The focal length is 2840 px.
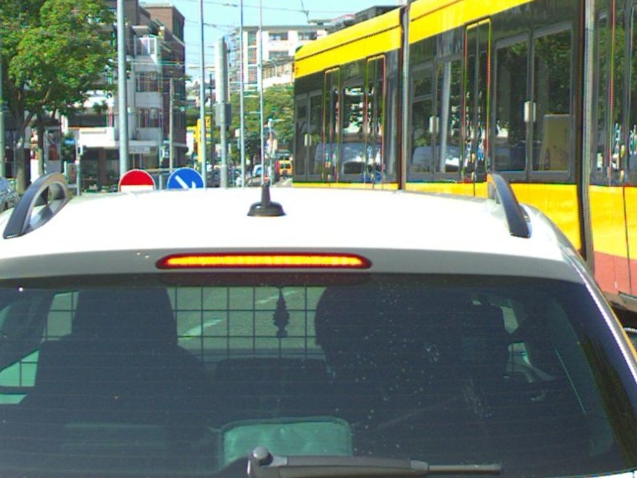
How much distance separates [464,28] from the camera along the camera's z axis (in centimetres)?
3061

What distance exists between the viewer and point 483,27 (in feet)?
95.9

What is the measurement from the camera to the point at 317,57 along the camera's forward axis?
146 ft

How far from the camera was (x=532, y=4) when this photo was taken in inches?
1032

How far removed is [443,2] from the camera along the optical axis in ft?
106

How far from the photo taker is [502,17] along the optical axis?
2819cm
